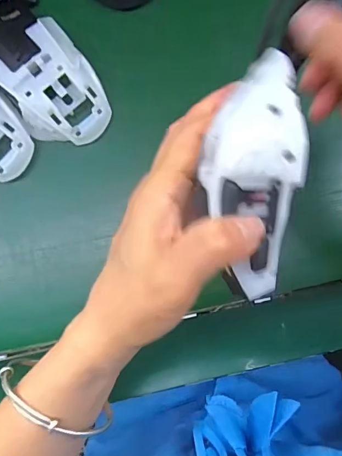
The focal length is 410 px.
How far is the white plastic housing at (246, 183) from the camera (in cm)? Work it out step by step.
Endpoints: (287, 57), (228, 275)
Physical size ~ 9.9 cm
Apparent size = sqrt((287 - 228)**2 + (275 - 57)**2) = 226 px
Depth = focal length * physical size / apparent size = 410 * 9.9 / 226 = 18.0 cm
